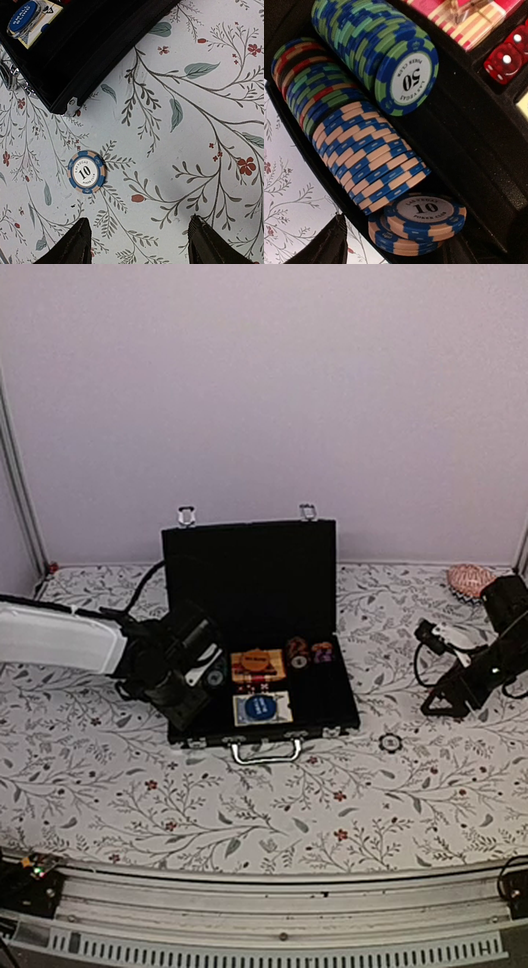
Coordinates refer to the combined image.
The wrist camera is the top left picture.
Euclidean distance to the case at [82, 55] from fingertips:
165 mm
